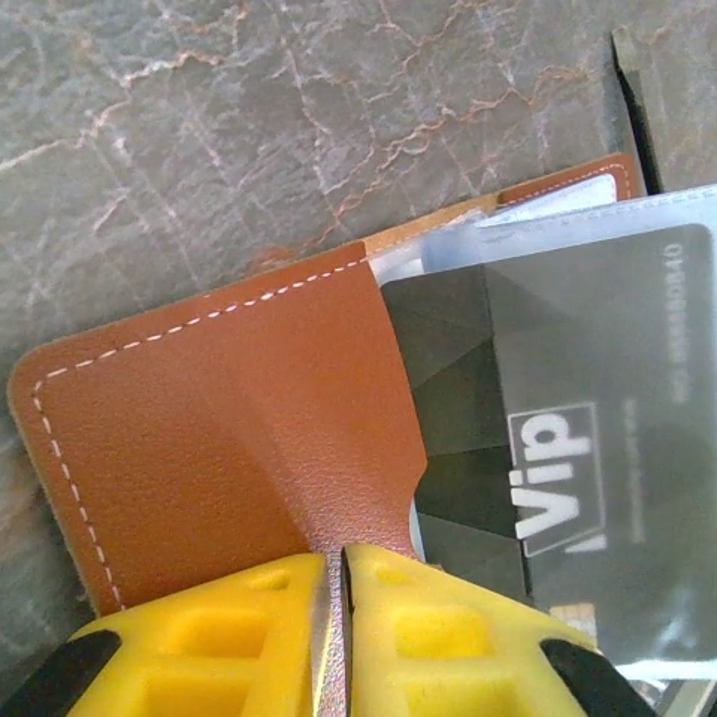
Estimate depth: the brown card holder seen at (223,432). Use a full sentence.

The brown card holder sits 0.083 meters from the camera.

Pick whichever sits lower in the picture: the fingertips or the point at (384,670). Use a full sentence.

The point at (384,670) is lower in the picture.

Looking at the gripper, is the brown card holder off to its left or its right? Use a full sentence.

With respect to the fingers, the brown card holder is located on the left.

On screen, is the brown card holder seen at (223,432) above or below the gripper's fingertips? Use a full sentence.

The brown card holder seen at (223,432) appears above the gripper's fingertips in the photo.

